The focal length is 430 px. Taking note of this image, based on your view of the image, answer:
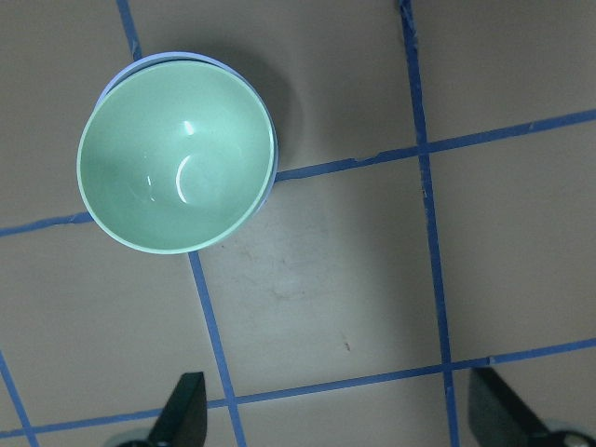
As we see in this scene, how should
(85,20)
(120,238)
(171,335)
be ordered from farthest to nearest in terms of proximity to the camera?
(171,335) > (85,20) > (120,238)

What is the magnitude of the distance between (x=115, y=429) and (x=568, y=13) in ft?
2.047

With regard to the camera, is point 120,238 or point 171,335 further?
point 171,335

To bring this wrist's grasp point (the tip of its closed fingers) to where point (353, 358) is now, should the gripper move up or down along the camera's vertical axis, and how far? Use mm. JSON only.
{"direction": "down", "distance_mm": 87}

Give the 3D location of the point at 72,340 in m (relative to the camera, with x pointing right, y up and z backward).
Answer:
(-0.245, -0.124, -0.463)

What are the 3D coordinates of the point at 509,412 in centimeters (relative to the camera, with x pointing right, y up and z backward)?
(5.6, -5.0, -11.6)

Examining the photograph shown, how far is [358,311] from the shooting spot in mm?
453

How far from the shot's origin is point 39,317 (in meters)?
0.456

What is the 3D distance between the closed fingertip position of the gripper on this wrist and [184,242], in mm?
223

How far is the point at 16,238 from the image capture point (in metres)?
0.434

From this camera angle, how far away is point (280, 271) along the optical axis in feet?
1.451

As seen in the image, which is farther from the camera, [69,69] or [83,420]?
[83,420]

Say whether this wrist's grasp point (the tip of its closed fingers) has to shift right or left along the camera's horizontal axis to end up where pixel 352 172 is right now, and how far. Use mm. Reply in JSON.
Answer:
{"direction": "right", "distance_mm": 38}

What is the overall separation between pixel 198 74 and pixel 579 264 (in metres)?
0.410

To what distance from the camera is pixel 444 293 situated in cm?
44.7

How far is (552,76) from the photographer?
15.40 inches

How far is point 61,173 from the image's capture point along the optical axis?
1.369 ft

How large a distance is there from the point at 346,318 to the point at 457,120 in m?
0.225

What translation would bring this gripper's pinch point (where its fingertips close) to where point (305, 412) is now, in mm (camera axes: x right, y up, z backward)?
(-6, -153, -325)

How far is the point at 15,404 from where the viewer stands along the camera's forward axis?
0.485 metres

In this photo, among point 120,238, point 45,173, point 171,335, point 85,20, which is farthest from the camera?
point 171,335

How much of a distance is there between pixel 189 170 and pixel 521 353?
39.6cm

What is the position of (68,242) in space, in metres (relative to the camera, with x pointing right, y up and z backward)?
(-0.234, -0.018, -0.435)

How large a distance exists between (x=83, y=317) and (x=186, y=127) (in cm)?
23.3

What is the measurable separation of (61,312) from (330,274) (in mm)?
285

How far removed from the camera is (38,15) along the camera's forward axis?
14.99 inches
